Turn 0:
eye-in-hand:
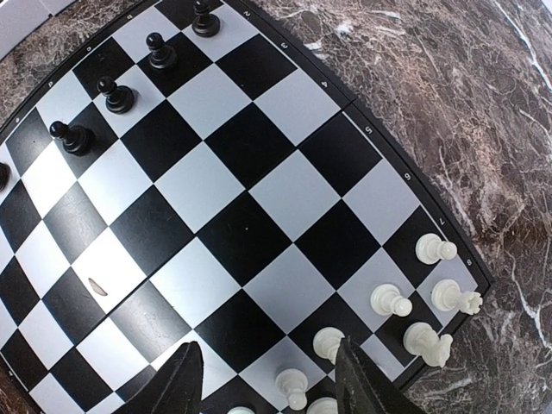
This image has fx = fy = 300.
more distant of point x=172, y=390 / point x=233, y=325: point x=233, y=325
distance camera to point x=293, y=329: 132 mm
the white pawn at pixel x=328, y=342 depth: 127 mm
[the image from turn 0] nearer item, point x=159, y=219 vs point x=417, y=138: point x=159, y=219
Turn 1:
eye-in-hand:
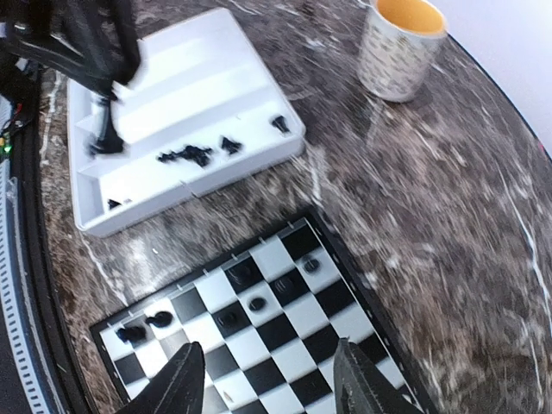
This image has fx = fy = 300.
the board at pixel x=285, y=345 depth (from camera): 254 mm
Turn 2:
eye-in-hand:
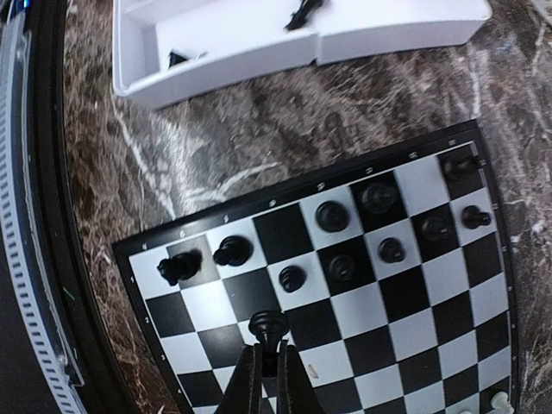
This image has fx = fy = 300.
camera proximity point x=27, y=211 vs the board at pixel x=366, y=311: the board at pixel x=366, y=311
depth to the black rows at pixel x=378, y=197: 168 mm
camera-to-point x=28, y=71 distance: 230 mm
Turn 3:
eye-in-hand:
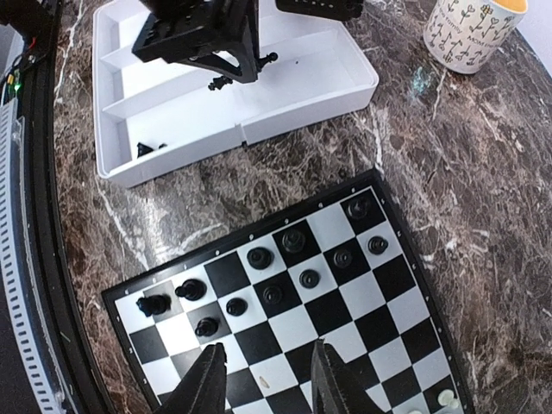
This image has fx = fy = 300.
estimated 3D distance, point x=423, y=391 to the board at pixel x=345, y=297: 121 mm
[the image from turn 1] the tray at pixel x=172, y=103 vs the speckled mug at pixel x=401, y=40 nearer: the speckled mug
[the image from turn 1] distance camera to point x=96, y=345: 263 mm
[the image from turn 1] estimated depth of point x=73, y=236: 323 mm
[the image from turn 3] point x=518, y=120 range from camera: 266 mm
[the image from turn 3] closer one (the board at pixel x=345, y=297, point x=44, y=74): the board at pixel x=345, y=297
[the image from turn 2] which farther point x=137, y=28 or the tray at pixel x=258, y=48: point x=137, y=28
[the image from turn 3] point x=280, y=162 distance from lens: 273 mm
